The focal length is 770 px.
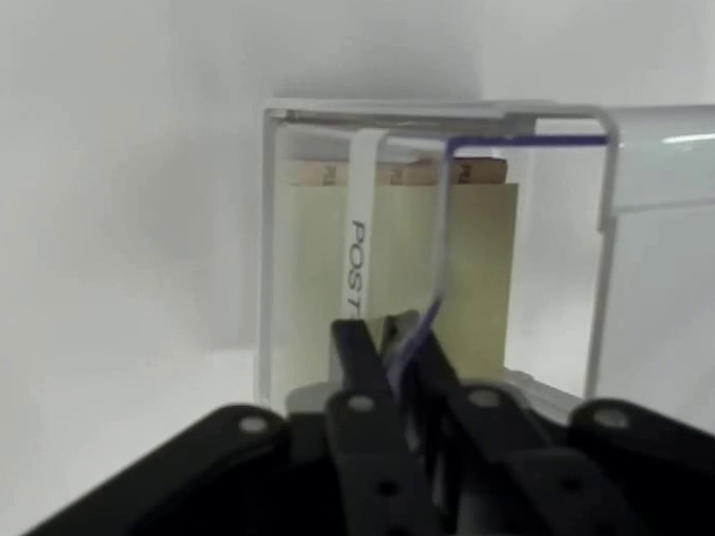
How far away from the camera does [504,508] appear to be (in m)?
0.109

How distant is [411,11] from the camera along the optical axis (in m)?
0.311

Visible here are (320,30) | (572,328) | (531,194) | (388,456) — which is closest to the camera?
(388,456)

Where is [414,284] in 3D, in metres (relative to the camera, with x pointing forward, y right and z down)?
(0.191, 0.013, 0.004)

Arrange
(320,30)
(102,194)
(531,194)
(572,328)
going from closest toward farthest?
(102,194), (320,30), (531,194), (572,328)

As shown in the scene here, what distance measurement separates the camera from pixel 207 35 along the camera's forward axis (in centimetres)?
27.4

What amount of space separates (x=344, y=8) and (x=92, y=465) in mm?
203

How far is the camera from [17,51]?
0.801 ft

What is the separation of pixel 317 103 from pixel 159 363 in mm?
118

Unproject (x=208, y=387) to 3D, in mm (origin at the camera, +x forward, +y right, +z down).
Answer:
(309, -61, 49)

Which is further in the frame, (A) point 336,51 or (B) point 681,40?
(B) point 681,40

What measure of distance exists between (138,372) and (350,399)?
184 mm

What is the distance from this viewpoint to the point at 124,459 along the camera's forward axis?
299 millimetres

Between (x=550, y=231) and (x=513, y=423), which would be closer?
(x=513, y=423)

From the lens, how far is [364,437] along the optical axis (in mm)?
119

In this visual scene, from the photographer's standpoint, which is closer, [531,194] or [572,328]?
[531,194]

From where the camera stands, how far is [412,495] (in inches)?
3.87

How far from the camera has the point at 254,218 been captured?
30.1 centimetres

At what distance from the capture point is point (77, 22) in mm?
251

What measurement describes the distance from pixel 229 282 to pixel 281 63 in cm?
8.7

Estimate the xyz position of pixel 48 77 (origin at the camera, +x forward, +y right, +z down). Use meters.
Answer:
(0.251, -0.105, -0.065)

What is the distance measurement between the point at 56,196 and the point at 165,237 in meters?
0.044

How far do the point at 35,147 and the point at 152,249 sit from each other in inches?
2.25
